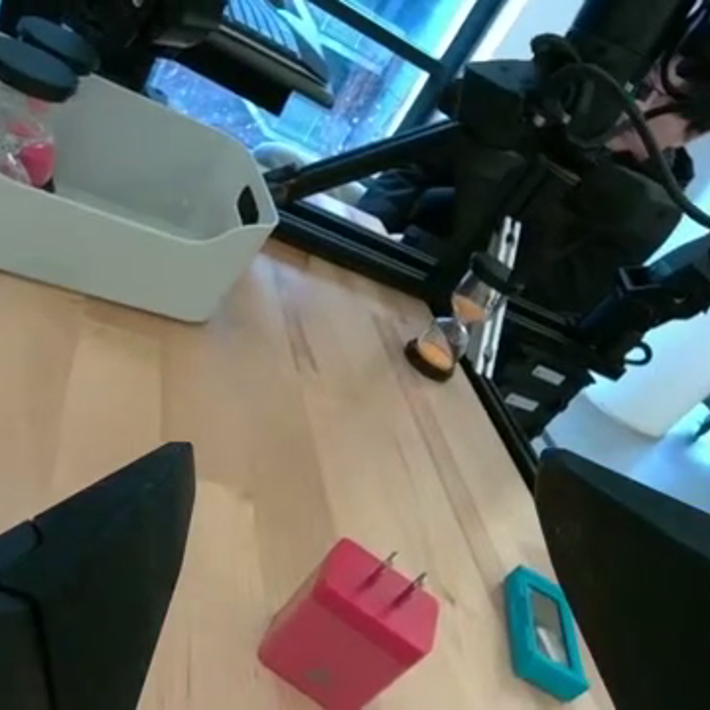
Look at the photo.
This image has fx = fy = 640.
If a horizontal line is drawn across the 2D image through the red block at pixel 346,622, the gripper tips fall above it.
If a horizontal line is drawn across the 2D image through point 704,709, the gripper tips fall above it.
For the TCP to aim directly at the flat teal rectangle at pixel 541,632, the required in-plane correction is 11cm right and 19cm down.
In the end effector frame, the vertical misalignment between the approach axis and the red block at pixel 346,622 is 11cm down.
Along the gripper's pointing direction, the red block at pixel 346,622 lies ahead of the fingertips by 8cm.
